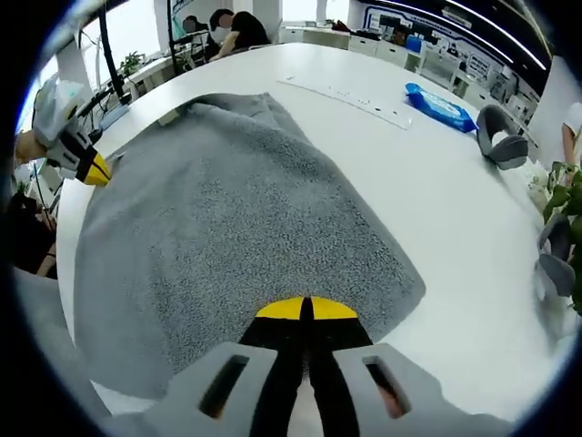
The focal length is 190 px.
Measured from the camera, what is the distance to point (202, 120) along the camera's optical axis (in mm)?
222

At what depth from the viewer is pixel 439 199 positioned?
172 mm

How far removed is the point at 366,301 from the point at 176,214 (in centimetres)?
16.5

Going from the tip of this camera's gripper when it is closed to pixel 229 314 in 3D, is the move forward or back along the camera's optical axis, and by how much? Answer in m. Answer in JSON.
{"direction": "back", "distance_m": 0.023}

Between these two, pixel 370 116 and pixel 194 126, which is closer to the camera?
pixel 194 126

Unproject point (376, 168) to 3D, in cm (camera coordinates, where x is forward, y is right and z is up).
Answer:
(19.1, 8.1, 4.7)

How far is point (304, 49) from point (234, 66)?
35.5cm

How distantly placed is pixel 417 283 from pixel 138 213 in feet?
0.839

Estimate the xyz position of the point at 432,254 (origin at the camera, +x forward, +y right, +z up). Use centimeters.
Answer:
(13.9, 11.7, -3.7)

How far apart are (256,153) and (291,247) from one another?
10.2 cm

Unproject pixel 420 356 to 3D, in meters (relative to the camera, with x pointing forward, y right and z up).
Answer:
(0.093, 0.090, -0.108)

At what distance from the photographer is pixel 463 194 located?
180mm

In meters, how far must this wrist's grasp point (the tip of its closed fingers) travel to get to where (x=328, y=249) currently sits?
0.031

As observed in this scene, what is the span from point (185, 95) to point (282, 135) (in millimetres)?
340

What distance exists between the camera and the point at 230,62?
478 mm

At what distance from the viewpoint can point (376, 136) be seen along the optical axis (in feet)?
0.741

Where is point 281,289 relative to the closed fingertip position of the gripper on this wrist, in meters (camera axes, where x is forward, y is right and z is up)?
(-0.012, -0.024, 0.006)

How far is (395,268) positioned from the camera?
119 millimetres

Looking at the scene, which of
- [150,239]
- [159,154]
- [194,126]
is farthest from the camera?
[194,126]

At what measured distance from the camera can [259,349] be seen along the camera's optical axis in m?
0.059

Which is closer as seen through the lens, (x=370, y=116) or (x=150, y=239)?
(x=150, y=239)

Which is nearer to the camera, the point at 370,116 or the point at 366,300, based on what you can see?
the point at 366,300

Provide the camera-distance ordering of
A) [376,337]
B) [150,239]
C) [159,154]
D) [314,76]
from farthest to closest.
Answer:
[314,76], [159,154], [150,239], [376,337]

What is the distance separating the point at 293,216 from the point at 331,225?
29mm

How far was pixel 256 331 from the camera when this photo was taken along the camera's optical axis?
0.070 metres

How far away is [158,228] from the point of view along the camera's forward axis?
136 mm

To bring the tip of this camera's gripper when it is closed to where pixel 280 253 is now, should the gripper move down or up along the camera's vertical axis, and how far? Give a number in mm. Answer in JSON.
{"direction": "up", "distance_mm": 28}
